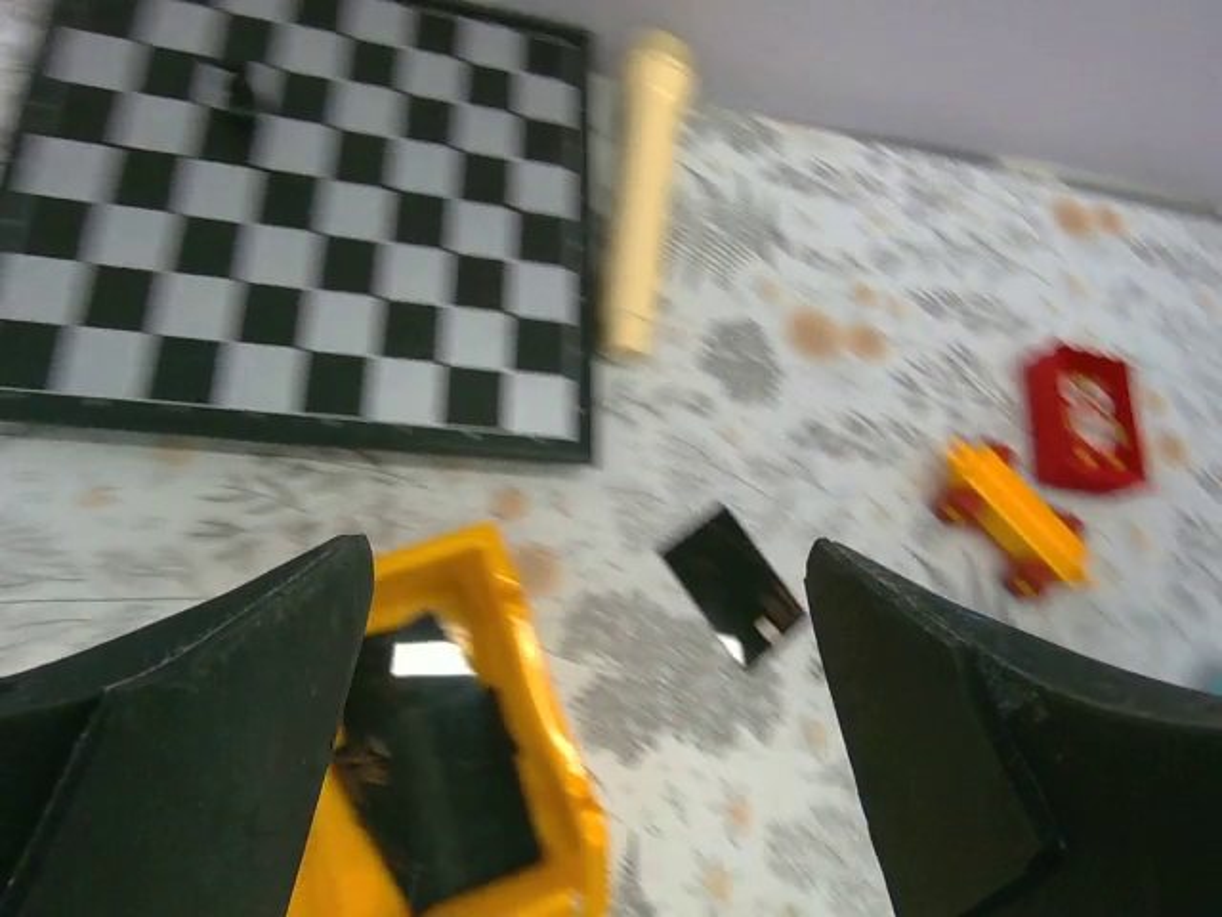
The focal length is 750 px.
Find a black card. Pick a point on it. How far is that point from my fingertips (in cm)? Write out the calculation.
Where the fingertips would meet: pixel (587, 556), depth ≈ 14.9 cm
Black card: pixel (718, 564), depth ≈ 43.1 cm
Ahead = object depth − fingertip depth = 43.1 − 14.9 = 28.2 cm
Right of the fingertips ≈ 7.2 cm
Down from the fingertips ≈ 3.9 cm
Distance = √(ahead² + right² + down²) = √(28.2² + 7.2² + 3.9²) = 29.4 cm
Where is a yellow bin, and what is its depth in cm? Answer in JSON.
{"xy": [461, 577], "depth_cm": 36.2}
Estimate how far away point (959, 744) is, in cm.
8.8
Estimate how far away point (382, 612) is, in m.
0.368
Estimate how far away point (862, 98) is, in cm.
56.0
